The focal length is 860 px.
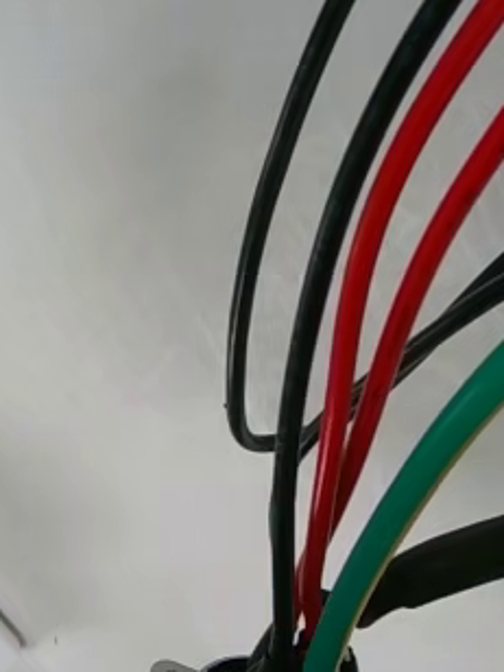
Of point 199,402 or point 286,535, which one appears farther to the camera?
point 199,402

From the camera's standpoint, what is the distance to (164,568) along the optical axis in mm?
246

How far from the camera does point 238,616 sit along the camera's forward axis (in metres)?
0.23

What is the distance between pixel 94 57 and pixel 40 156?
3.2 cm

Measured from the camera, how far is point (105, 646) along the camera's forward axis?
12.05 inches

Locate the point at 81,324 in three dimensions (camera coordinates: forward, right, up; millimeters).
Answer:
(204, -40, 3)

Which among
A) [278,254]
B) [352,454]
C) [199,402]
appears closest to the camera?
[352,454]

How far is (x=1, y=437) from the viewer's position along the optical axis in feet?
0.88

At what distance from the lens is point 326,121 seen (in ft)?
0.44

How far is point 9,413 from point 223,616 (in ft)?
0.28

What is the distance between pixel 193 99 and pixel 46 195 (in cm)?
5.3

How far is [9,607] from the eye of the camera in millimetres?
351

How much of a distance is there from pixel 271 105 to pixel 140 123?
0.03 meters

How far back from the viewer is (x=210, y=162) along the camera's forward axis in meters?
0.15

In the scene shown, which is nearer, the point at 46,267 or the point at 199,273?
the point at 199,273

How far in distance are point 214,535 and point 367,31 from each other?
13.7 centimetres

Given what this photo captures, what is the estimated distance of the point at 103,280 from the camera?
0.19 metres

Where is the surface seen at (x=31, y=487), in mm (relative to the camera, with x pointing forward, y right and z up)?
(272, -71, -49)

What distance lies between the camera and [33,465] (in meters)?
0.26

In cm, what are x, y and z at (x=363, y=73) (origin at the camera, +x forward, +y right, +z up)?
(12.7, 1.6, 3.8)

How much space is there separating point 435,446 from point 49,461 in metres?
0.20

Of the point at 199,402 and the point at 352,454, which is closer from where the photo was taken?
the point at 352,454

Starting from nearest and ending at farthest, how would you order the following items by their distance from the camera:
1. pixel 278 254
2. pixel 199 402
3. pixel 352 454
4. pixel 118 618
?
pixel 352 454
pixel 278 254
pixel 199 402
pixel 118 618
